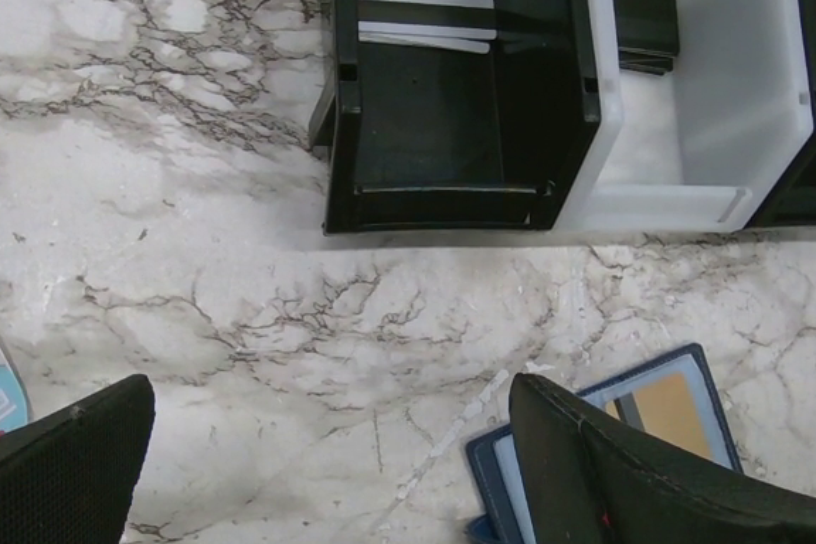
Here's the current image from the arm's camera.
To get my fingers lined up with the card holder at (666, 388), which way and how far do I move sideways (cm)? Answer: right 18.3
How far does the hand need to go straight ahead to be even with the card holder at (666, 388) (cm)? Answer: 10.7
